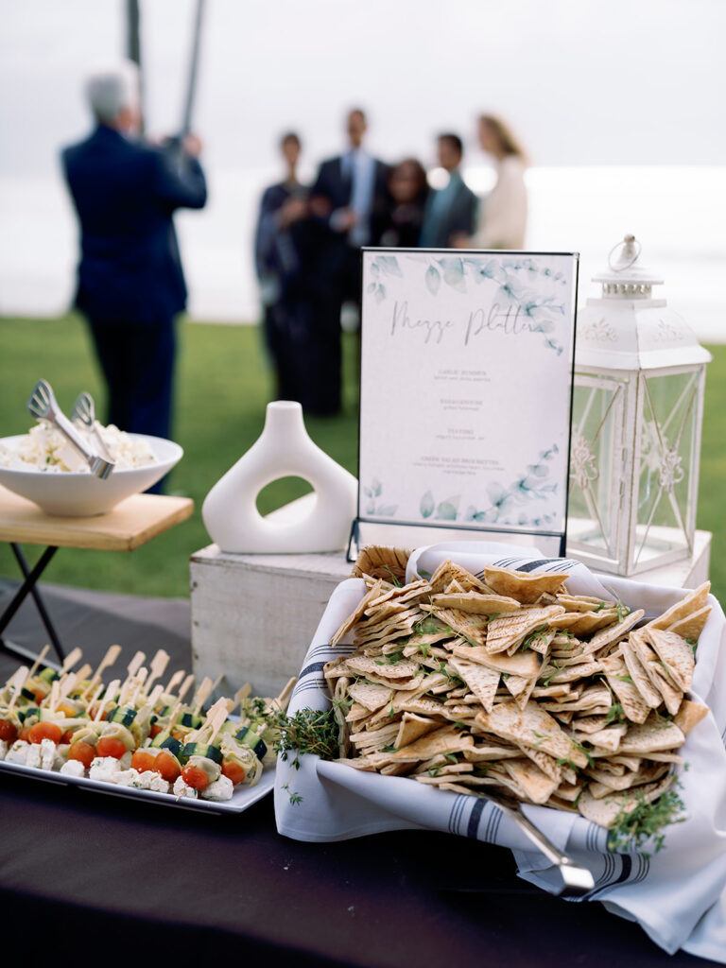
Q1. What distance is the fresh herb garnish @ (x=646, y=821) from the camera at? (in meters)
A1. approx. 1.110 meters

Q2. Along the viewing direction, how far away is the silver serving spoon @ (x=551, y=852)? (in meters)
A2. approx. 1.099 meters

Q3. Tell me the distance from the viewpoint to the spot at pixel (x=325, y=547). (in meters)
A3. approx. 1.586 meters

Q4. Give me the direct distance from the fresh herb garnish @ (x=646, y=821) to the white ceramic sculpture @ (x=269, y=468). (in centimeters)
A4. approx. 61.2 centimeters

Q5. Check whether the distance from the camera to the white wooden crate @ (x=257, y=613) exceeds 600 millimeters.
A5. yes

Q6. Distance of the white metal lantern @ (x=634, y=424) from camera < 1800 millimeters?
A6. yes

